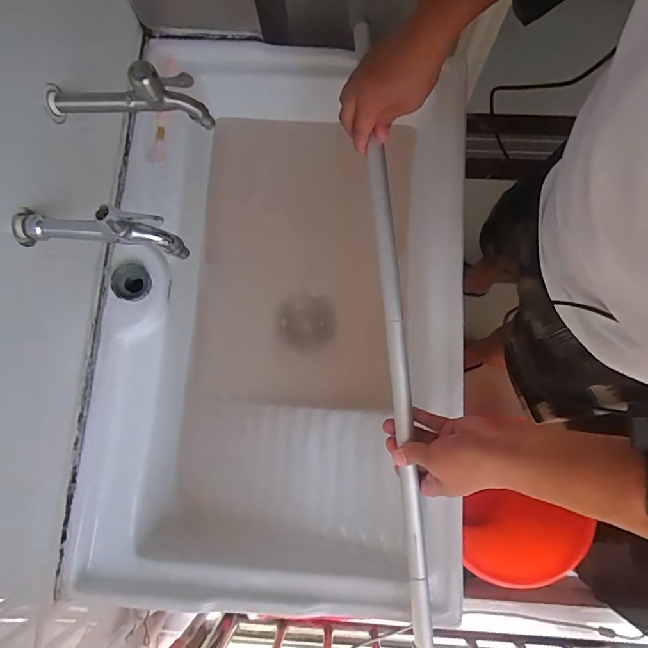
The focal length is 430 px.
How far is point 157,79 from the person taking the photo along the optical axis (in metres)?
0.44

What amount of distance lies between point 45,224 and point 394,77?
15.57 inches

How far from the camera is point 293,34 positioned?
1.03m

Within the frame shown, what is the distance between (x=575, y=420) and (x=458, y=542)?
0.33 meters

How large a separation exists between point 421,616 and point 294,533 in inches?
7.34

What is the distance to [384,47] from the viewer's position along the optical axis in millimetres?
440

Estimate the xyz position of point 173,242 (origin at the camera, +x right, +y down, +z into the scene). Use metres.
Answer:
(-0.163, -0.089, 0.465)

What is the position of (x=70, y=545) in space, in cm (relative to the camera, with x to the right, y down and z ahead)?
(-32.2, 28.0, 54.2)

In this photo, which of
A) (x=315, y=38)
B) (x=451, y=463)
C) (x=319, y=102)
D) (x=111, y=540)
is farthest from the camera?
(x=315, y=38)

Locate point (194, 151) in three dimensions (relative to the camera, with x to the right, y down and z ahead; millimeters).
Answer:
(-212, -283, 700)

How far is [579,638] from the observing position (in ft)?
3.48

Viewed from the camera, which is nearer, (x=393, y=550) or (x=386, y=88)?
(x=386, y=88)

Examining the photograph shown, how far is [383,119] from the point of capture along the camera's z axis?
0.48 m

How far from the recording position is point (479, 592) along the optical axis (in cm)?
116.4

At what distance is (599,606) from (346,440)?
1068 mm

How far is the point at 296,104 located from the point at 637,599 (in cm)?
148.8

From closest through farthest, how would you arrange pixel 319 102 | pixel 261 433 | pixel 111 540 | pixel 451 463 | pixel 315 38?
pixel 451 463 → pixel 111 540 → pixel 261 433 → pixel 319 102 → pixel 315 38

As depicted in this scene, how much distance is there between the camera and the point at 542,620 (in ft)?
3.60

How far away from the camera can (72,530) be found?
0.55 meters

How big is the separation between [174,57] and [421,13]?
18.53 inches

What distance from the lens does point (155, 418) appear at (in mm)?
618

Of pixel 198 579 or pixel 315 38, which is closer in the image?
pixel 198 579

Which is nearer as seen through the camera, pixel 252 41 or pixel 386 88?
pixel 386 88
